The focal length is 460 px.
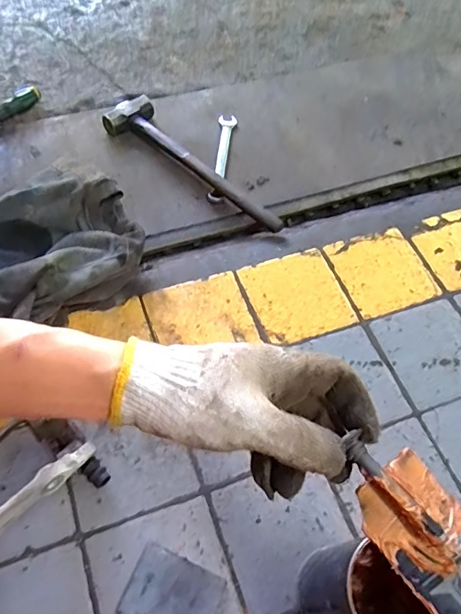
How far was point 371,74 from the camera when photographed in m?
1.098

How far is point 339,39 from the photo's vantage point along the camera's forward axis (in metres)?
1.174

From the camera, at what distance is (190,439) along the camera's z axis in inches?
10.96

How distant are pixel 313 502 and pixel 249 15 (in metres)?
1.151

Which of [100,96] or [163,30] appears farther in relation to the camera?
[163,30]

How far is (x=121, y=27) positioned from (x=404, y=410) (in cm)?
105.4

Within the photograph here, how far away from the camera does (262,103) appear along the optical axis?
40.63 inches

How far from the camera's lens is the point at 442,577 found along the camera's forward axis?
261 mm

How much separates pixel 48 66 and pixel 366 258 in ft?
2.699

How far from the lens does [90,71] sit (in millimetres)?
1028

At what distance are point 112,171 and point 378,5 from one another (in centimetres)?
90.8

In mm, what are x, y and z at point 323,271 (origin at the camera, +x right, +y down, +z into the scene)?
(151, -58, 761)

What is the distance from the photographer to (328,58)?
113.1cm

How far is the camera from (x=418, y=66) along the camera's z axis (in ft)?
3.725

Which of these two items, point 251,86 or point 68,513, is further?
point 251,86

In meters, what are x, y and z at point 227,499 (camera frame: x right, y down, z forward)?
(-0.004, 0.240, 0.568)

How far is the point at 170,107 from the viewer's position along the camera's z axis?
0.985 metres

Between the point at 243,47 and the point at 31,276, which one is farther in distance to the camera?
the point at 243,47

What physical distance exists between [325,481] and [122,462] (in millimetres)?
262

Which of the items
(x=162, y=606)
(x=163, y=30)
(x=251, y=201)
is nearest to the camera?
(x=162, y=606)

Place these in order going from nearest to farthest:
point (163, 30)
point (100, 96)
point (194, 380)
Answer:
point (194, 380)
point (100, 96)
point (163, 30)

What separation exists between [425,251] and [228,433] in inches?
25.56

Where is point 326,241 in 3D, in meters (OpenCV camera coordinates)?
(0.164, -0.111, 0.799)
